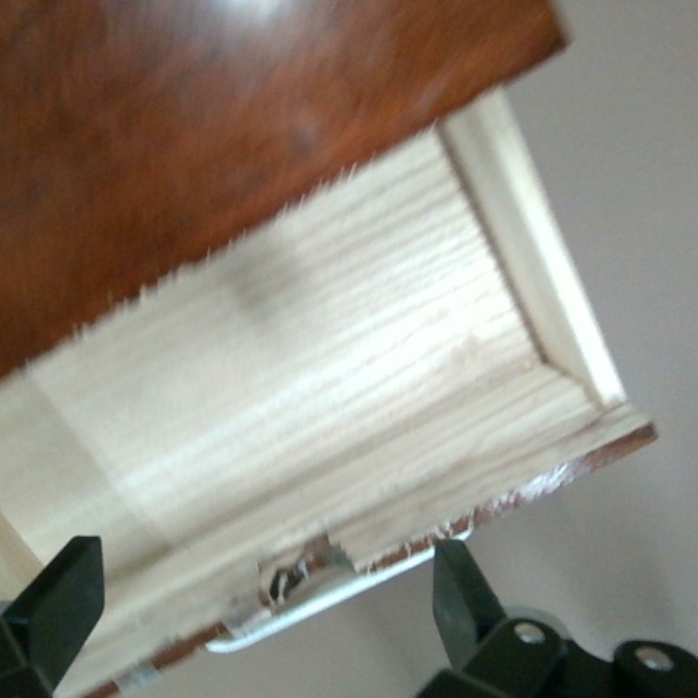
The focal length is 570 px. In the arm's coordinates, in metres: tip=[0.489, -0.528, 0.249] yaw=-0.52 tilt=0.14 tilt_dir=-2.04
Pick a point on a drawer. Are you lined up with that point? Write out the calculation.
Drawer: at (314, 420)
Spot straight below the gripper: (282, 411)
Gap right in the picture ≈ 0.017 m
Gap up in the picture ≈ -0.005 m
Picture right, in the arm's axes = (cos(yaw), sin(yaw)) = (cos(-0.52), sin(-0.52)) = (0.868, -0.497)
Picture up, in the arm's axes = (-sin(yaw), cos(yaw)) = (0.497, 0.868)
Move = gap right × picture right + gap up × picture up = 0.017 × (0.868, -0.497) + (-0.005) × (0.497, 0.868) = (0.012, -0.013) m
New position = tip + move = (0.489, -0.528) + (0.012, -0.013) = (0.501, -0.541) m
Distance to move = √(0.012² + (-0.013)²) = 0.018 m
Lined up (within 0.02 m)? 0.018 < 0.02, so yes
